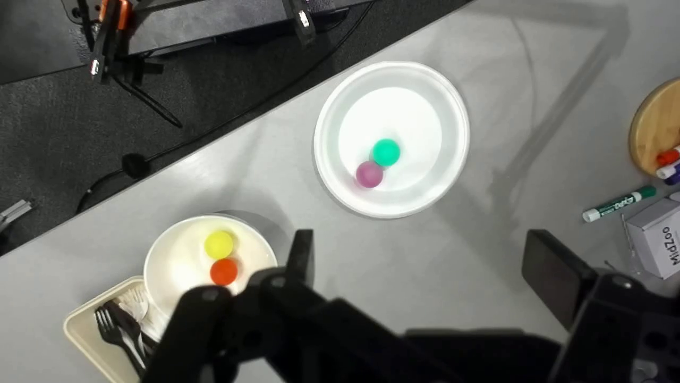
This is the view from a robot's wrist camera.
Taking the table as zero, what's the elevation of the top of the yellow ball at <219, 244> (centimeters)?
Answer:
Approximately 4.5 cm.
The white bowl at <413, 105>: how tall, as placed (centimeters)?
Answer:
Approximately 2.8 cm.
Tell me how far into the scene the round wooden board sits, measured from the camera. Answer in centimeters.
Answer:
Approximately 60.2 cm.
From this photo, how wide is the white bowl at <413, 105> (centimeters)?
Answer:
Approximately 22.1 cm.
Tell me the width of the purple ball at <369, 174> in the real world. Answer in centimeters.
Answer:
Approximately 3.7 cm.
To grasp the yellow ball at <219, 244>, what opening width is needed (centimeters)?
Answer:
Approximately 4.0 cm.
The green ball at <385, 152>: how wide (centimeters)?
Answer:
Approximately 3.9 cm.
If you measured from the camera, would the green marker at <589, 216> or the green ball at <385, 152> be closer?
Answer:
The green ball.
